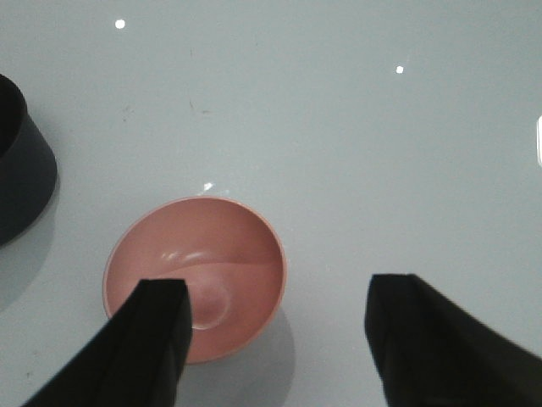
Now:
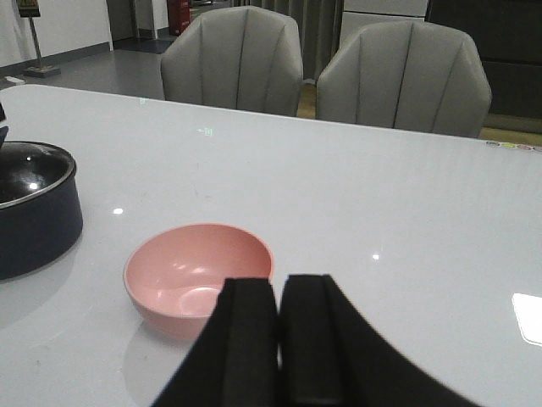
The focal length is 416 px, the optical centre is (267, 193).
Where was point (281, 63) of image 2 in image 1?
out of view
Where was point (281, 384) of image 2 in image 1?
on the gripper
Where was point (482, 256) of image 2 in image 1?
[539, 208]
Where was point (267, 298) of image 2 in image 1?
on the gripper
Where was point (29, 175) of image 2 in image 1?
out of view
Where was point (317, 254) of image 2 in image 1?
[337, 209]
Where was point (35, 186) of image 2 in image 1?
out of view
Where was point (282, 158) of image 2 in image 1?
[300, 39]
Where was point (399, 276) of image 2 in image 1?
[434, 243]
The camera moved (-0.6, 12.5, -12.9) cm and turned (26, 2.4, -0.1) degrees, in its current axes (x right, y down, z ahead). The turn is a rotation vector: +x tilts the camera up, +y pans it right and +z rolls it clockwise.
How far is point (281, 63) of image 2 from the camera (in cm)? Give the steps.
In image 1: out of view, so can't triangulate
Estimated depth ≈ 129.4 cm
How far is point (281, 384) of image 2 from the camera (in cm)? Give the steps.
In image 1: it moves with the camera, so can't triangulate
Estimated depth ≈ 8.6 cm
